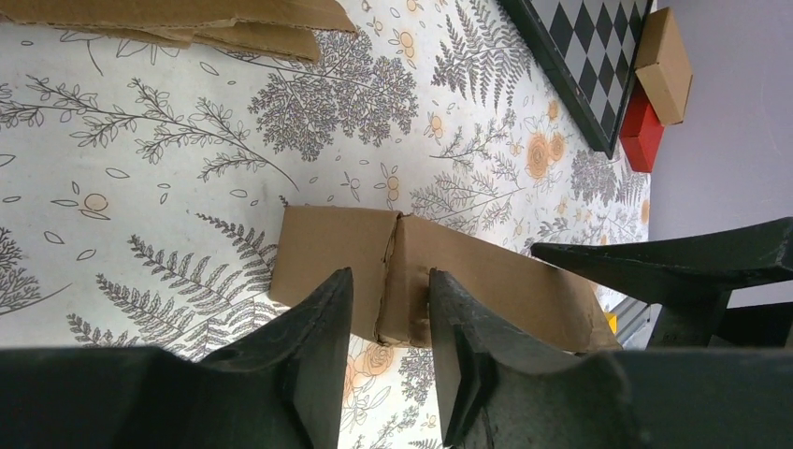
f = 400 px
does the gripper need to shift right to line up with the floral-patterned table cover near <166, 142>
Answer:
No
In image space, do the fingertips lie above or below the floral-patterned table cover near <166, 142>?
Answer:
Below
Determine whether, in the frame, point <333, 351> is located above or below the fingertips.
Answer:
Below
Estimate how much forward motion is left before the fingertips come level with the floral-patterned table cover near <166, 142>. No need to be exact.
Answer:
~0.06 meters
